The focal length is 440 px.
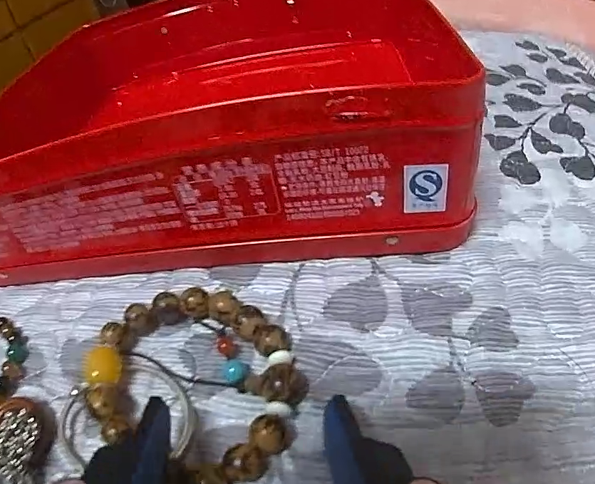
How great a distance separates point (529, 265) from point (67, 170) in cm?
16.9

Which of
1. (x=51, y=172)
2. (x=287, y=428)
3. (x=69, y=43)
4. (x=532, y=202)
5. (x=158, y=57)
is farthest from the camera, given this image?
(x=158, y=57)

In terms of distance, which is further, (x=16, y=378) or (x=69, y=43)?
(x=69, y=43)

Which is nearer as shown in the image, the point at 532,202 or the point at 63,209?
the point at 63,209

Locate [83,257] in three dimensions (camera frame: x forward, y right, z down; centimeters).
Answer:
(16.8, -8.9, 0.5)

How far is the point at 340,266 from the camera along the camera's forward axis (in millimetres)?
161

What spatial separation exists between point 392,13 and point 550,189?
0.17 m

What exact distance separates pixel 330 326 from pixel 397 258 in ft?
0.13

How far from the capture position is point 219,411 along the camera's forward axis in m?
0.13

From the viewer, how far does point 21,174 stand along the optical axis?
0.449 feet

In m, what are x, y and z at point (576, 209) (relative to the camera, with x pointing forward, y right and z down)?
(0.164, 0.123, -0.019)

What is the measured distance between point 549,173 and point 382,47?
175 mm

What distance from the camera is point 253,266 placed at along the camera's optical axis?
16.8 cm

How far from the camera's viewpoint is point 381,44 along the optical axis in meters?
0.31

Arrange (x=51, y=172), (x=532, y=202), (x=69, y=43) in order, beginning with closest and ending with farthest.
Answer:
1. (x=51, y=172)
2. (x=532, y=202)
3. (x=69, y=43)

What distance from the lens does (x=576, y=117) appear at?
0.21m

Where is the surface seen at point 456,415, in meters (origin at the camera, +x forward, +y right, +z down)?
(0.114, 0.047, 0.048)

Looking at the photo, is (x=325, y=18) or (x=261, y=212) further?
(x=325, y=18)

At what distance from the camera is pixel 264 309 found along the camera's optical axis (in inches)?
6.00

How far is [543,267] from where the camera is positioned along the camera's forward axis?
14.6cm

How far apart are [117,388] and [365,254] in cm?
10.1

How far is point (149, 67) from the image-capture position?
1.084 feet

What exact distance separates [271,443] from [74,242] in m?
0.11
